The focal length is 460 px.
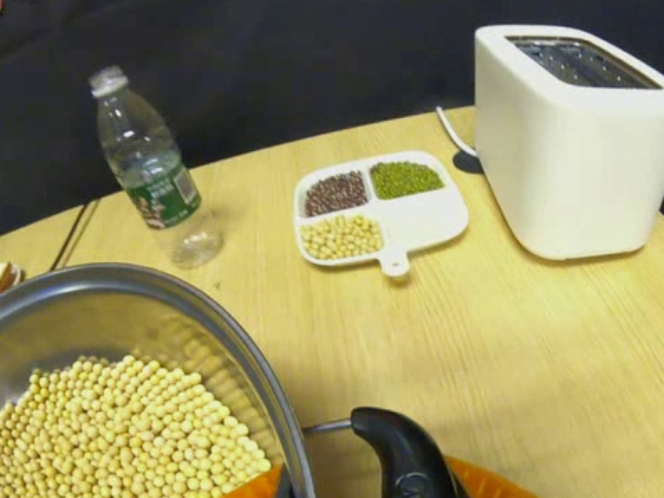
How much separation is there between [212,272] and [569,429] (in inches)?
13.04

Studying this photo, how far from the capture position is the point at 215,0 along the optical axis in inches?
18.64

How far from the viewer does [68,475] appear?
0.171 m

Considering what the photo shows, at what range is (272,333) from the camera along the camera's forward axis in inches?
13.20

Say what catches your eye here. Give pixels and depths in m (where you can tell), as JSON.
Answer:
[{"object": "white toaster", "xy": [580, 143], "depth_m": 0.235}, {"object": "water bottle", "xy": [146, 164]}, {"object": "divided dish", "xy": [379, 212], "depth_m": 0.388}, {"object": "pot", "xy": [25, 351], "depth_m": 0.210}, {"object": "wooden table", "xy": [621, 386], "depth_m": 0.226}, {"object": "soybeans", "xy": [108, 462], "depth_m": 0.176}]

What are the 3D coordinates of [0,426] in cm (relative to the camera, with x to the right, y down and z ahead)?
(-20.1, 11.5, 19.0)

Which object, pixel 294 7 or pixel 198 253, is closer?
pixel 198 253

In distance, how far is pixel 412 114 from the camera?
619mm

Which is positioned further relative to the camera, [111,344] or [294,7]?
[294,7]

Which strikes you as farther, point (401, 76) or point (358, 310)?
point (401, 76)

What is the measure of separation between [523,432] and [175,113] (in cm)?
60.2

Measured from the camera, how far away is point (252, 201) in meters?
0.486

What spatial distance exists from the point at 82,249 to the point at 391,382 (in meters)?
0.433

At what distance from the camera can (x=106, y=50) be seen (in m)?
0.493

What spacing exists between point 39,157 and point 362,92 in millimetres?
512

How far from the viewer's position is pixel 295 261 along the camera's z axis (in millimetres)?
393

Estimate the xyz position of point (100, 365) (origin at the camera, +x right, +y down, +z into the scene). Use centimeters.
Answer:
(-13.2, 7.2, 21.9)

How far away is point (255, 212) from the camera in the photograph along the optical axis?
1.533 ft
